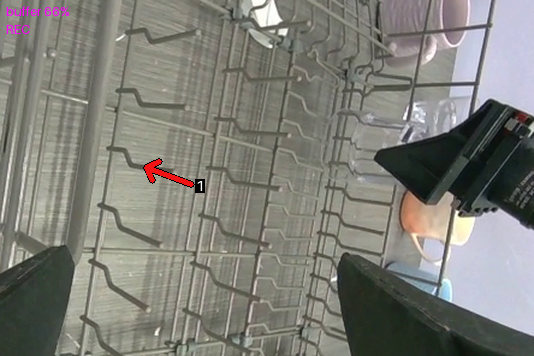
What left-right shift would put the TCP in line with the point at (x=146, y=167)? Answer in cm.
Left by 5.6 centimetres.
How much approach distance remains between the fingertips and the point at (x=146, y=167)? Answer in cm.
Roughly 20.9 centimetres.
